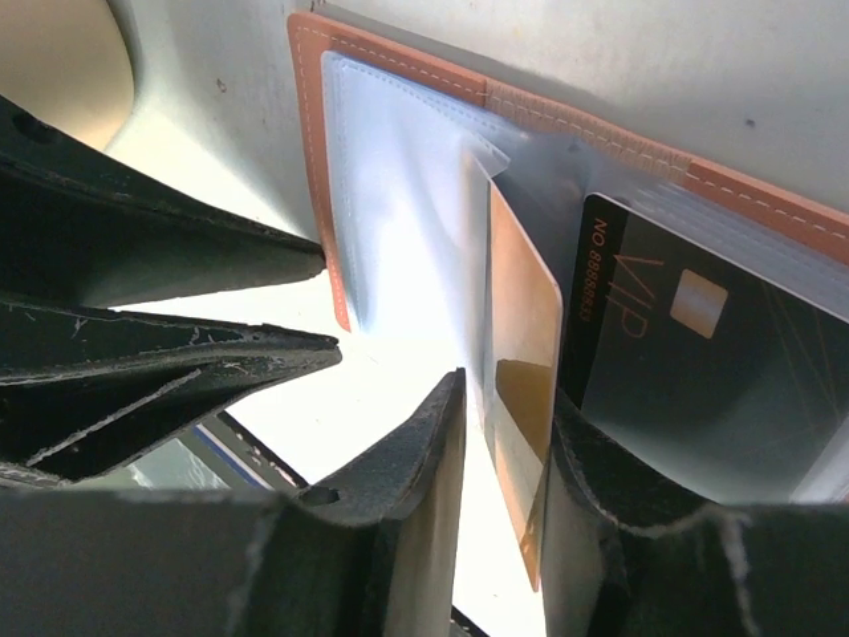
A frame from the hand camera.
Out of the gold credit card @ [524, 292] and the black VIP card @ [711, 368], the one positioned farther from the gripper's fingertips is the black VIP card.
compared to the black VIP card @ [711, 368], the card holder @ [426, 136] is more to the left in this shot.
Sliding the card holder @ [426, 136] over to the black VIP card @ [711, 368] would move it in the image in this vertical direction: down.
